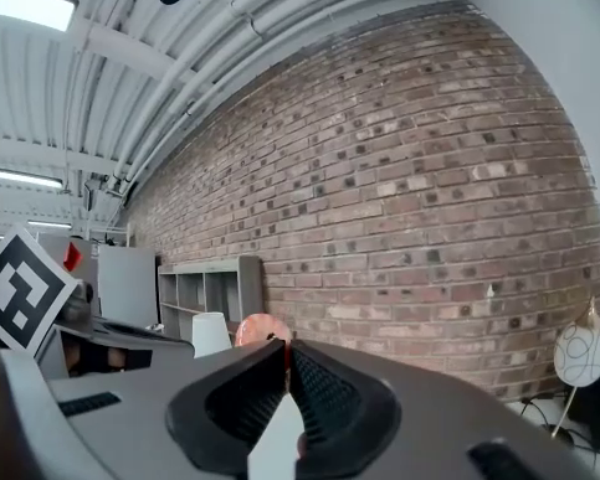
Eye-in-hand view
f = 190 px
Give me the depth of the shrimp at pixel column 261, row 331. (Unit: centimeters) Just the number.

11.2

What's the distance from my viewpoint to the point at column 124, row 311? (Unit: centimeters) Just the number.

109.1

please estimate depth for the point at column 204, row 184
(Unit: centimeters) Just the number.

116.0

The point at column 367, row 342 is how far from the camera? (Unit: centimeters) Just the number.

57.3

